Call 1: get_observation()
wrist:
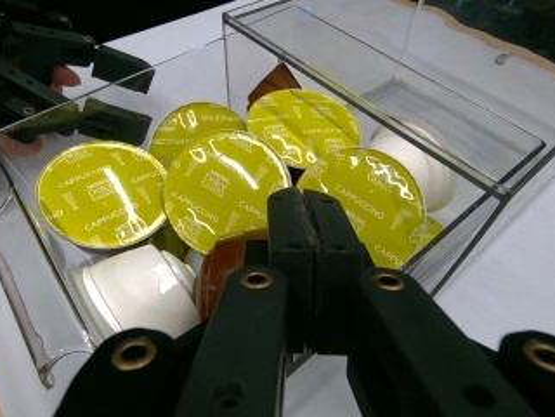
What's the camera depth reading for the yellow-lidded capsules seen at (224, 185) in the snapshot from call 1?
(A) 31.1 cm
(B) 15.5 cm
B
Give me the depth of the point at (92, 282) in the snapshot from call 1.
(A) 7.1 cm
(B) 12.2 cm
B
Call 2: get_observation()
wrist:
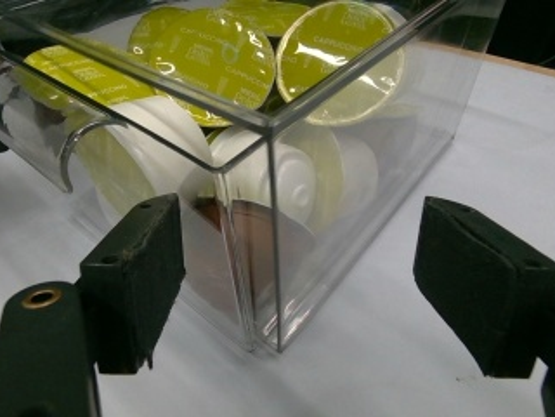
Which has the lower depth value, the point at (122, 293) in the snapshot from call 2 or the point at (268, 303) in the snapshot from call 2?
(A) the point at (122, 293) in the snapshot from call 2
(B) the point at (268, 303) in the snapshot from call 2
A
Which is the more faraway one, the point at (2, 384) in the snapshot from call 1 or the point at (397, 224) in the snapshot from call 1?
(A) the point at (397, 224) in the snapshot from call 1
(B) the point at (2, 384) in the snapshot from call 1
B
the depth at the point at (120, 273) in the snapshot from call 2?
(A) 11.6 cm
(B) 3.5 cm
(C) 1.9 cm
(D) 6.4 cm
D
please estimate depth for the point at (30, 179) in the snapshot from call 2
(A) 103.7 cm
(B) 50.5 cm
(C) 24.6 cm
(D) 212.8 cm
C
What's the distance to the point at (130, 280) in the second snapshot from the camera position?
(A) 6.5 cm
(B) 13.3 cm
A
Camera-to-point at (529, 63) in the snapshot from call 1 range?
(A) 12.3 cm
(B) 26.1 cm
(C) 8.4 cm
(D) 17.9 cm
B
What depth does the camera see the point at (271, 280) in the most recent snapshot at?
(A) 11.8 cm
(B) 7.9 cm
A
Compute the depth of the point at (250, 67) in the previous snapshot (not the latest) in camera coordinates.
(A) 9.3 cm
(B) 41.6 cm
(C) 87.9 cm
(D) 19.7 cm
D
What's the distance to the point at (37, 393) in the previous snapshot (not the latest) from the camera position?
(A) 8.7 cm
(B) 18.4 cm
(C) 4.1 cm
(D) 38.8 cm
B
